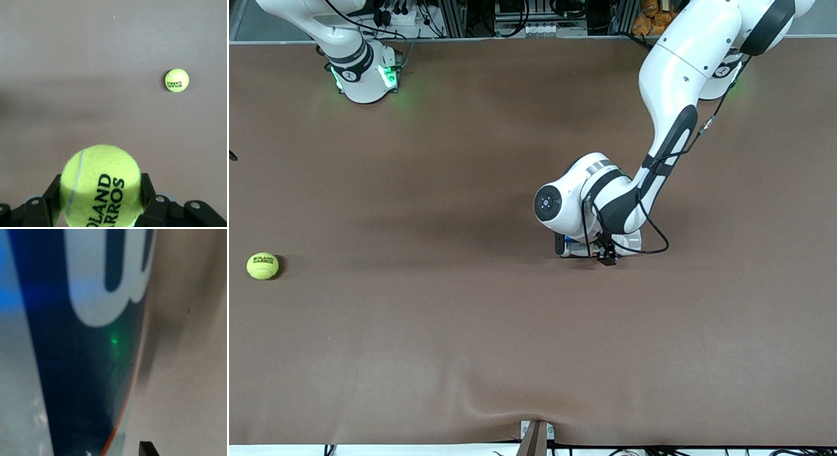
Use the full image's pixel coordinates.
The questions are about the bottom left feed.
TCP line-up move for the blue label seen at (54, 352): 0 in to the left, 3 in up
